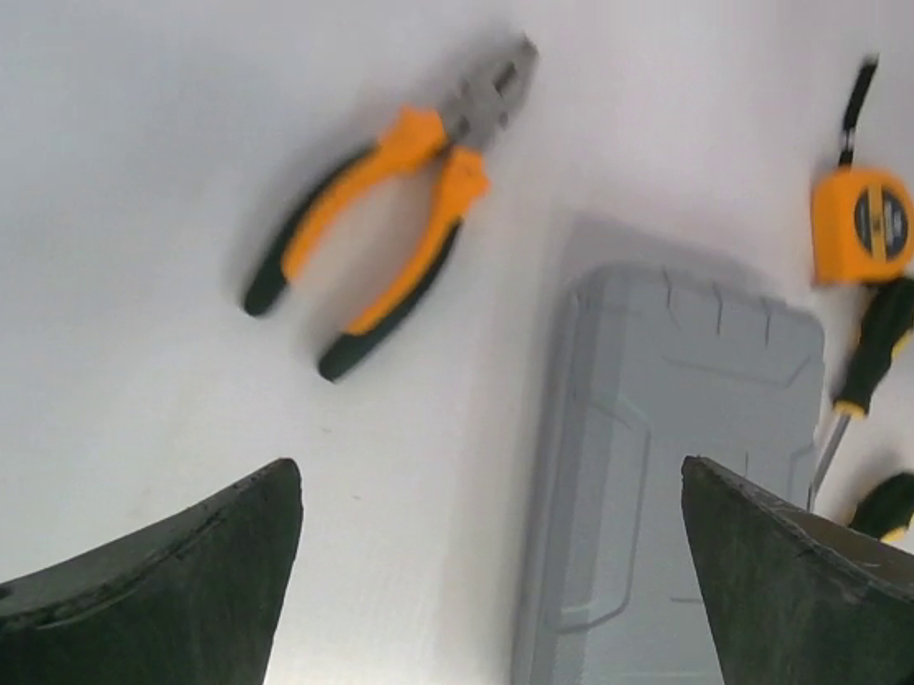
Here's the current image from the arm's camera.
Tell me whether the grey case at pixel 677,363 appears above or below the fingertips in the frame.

In the frame, the grey case at pixel 677,363 is above the fingertips.

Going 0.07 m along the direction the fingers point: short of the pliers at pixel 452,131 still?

yep

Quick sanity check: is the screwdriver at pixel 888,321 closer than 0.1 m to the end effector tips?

nope

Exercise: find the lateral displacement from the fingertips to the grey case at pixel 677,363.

I'd say 0.07 m to the right.

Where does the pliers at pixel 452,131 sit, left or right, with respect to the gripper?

My answer: left.

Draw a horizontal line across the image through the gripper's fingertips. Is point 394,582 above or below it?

In the image, point 394,582 is below the gripper's fingertips.

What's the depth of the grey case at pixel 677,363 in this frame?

It's 0.25 m away.

